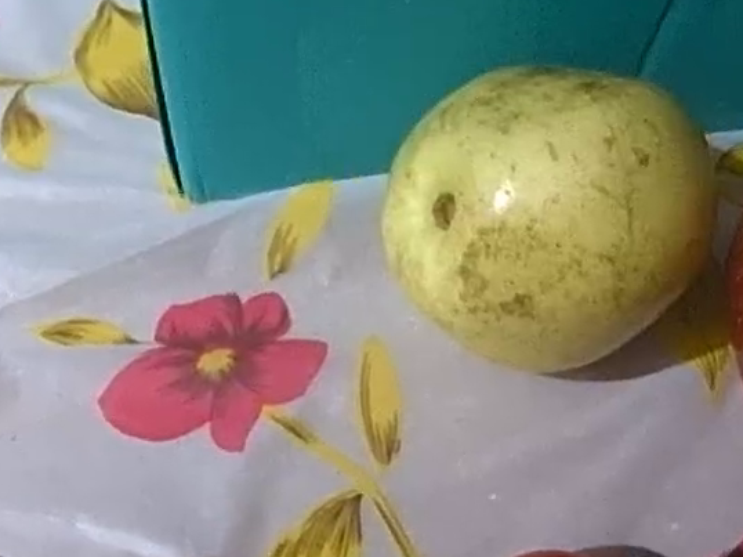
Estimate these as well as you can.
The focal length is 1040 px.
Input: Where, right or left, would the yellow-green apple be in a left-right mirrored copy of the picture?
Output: left
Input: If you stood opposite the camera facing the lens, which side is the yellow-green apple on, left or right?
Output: left
